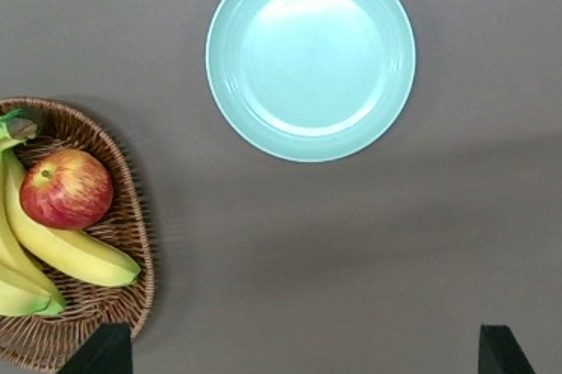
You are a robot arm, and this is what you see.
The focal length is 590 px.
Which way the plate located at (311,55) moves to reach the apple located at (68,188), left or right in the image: left.
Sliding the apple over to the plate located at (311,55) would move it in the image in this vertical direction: up.
